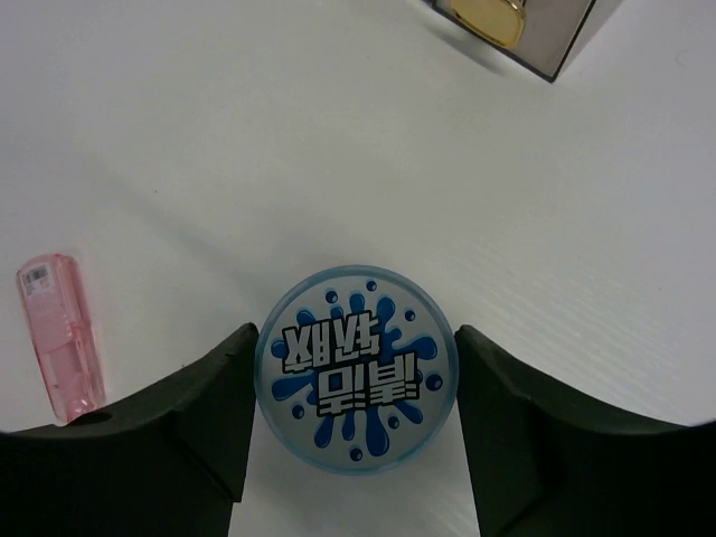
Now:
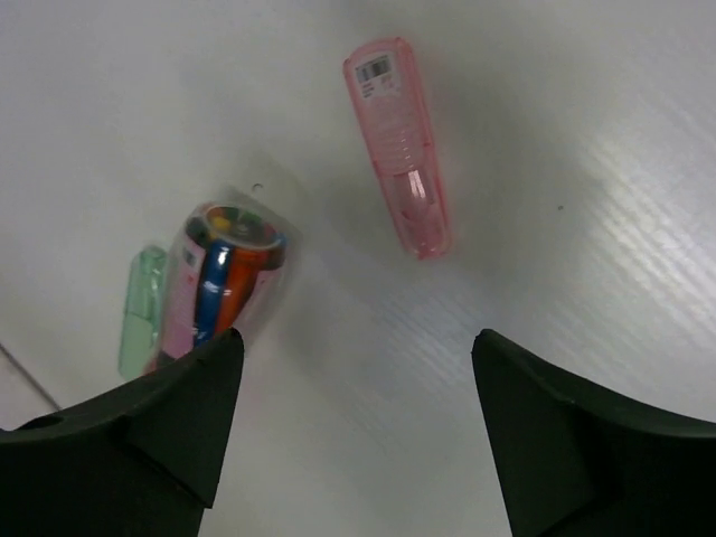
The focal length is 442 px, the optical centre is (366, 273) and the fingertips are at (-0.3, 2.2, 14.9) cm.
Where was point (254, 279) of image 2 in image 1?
out of view
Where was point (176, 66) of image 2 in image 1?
out of view
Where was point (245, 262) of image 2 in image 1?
out of view
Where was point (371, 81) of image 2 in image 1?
[33, 283]
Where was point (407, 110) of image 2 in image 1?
[59, 302]
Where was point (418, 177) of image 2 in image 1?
[67, 351]
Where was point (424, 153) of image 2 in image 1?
[72, 333]
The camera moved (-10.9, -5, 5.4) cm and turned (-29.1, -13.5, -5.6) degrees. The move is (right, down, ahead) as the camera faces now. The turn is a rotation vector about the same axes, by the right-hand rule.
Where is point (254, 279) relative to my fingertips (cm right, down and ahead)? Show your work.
Same point in image 1: out of view, so can't triangulate
Depth: about 17.8 cm
Right of the camera = (x - centre x) * depth / focal length = (254 - 366) * 17.8 / 442 = -4.5 cm
Down from the camera = (y - centre y) * depth / focal length = (279 - 273) * 17.8 / 442 = 0.2 cm
Offset = (right, down, depth) - fingertips = (-4.5, 0.2, 17.8) - (-0.3, 2.2, 14.9) = (-4.2, -2.0, 2.9) cm
Is that point where the fingertips would close? no
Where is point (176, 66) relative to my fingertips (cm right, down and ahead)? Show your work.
Same point in image 1: out of view, so can't triangulate
Depth: about 20.2 cm
Right of the camera: about -8.8 cm
Down from the camera: about -9.6 cm
Offset = (right, down, depth) - fingertips = (-8.8, -9.6, 20.2) - (-0.3, 2.2, 14.9) = (-8.5, -11.8, 5.3) cm
Is that point where the fingertips would close? no
